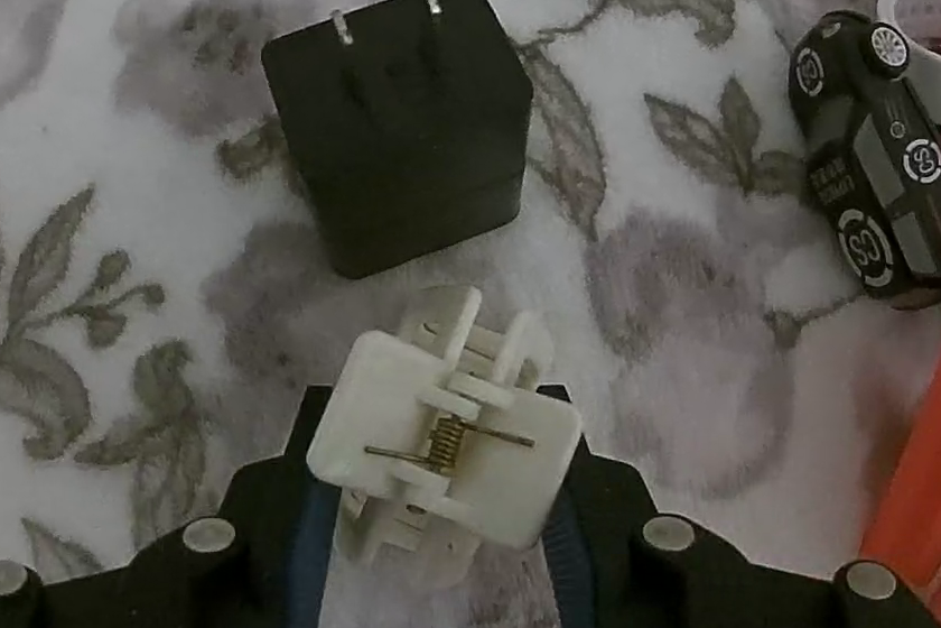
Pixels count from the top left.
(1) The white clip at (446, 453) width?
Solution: Around 3.4 centimetres across.
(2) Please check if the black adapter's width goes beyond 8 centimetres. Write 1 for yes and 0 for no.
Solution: 0
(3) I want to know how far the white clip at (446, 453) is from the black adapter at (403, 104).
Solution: My estimate is 5.2 centimetres.
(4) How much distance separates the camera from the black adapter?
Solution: Its depth is about 10.2 centimetres.
